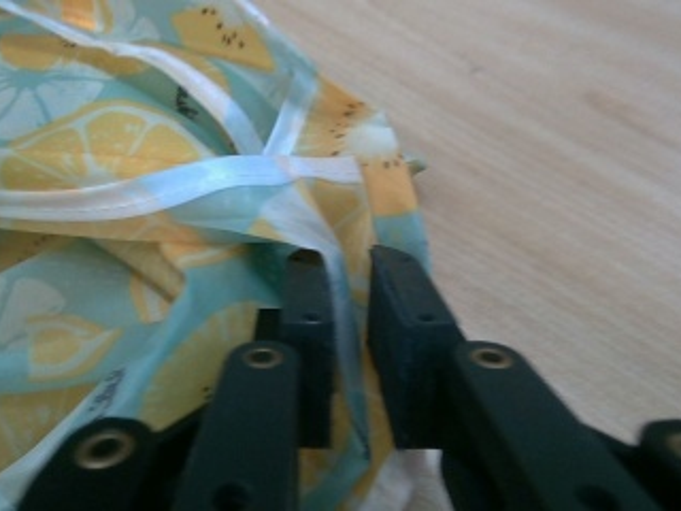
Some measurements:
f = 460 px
depth reading for the spot at (356, 463) (millimetres): 88
more remote of the spot at (124, 182) and the spot at (656, 111): spot at (656, 111)
sensor-to-spot at (56, 79) distance (millimetres): 140
farther-by the spot at (250, 47) vs the spot at (233, 252) (millimetres): 43
